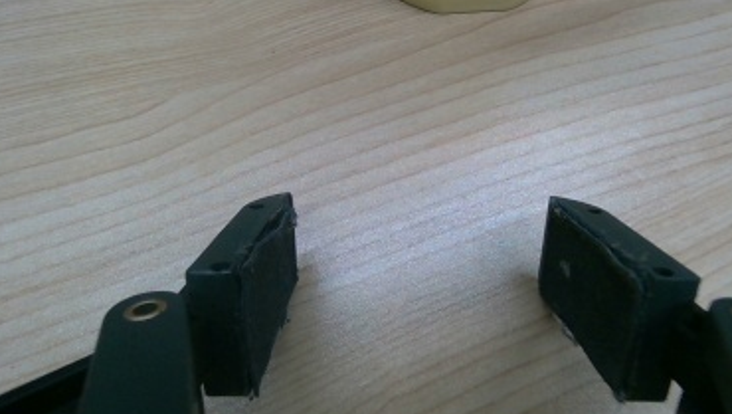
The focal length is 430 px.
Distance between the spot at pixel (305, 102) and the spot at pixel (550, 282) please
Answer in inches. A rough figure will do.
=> 3
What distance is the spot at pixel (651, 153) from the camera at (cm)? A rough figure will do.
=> 12
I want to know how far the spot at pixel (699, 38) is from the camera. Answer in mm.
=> 148
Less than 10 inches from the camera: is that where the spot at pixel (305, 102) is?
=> Yes
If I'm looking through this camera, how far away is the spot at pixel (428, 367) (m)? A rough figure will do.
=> 0.10
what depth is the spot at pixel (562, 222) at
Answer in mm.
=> 82
